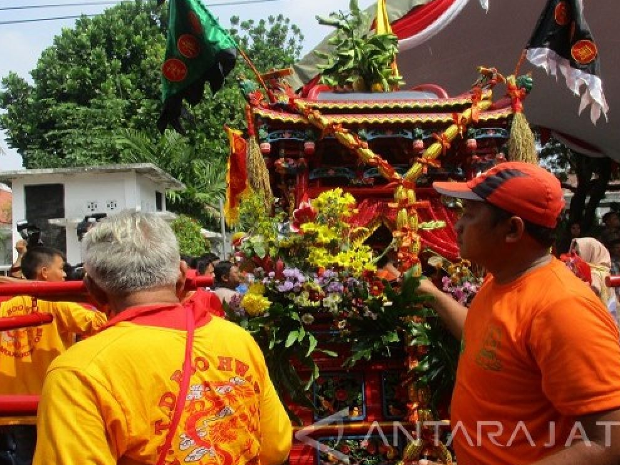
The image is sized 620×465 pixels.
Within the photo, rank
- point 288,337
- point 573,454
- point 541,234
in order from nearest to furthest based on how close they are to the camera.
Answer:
point 573,454 < point 541,234 < point 288,337

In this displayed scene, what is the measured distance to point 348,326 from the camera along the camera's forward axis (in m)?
4.14

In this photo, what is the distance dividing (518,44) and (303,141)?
568 centimetres

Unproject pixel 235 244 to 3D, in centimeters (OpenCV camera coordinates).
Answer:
(-48, 8, 434)

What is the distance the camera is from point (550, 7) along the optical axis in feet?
19.4

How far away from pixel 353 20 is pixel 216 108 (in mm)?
16878

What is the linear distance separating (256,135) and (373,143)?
3.45 ft

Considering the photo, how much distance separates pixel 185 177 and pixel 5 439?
59.2ft

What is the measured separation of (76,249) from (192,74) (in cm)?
1569

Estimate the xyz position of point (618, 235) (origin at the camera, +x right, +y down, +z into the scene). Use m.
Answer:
(4.45, 0.05, 9.62)

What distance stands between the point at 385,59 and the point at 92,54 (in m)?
19.7

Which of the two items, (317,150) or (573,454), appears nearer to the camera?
(573,454)

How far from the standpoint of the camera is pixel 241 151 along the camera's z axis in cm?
560

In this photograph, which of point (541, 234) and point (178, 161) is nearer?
point (541, 234)

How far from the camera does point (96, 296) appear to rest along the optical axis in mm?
1739

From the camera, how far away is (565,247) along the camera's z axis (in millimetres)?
12567

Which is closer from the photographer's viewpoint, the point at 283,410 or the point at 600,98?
the point at 283,410

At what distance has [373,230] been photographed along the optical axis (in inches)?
202

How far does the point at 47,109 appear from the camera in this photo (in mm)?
23459

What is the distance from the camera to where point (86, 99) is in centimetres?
2330

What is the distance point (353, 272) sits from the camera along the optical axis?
13.2ft

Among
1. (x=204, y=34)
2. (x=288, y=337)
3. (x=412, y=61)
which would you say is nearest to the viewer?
(x=288, y=337)

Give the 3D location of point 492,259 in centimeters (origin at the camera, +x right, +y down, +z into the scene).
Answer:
(51, 7, 187)
